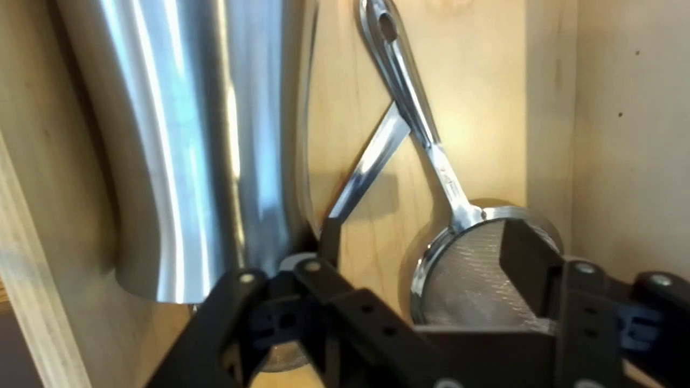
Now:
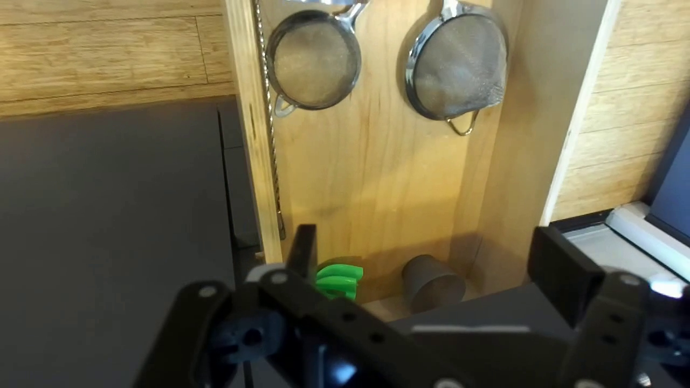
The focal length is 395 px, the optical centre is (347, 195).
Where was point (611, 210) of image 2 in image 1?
out of view
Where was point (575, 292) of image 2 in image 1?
on the gripper
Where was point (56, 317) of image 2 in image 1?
out of view
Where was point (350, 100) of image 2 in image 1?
hidden
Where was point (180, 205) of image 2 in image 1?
out of view
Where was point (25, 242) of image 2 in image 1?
out of view
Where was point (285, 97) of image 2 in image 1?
hidden
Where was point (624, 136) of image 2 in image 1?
out of view
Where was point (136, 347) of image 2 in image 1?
out of view
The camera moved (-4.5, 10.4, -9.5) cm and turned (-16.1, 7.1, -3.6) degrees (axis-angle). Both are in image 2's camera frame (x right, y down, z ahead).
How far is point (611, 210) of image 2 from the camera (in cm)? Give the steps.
Match in image 1: out of view, so can't triangulate
Estimated depth ≈ 158.1 cm
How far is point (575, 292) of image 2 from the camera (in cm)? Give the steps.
Match in image 1: it moves with the camera, so can't triangulate
Estimated depth ≈ 12.9 cm
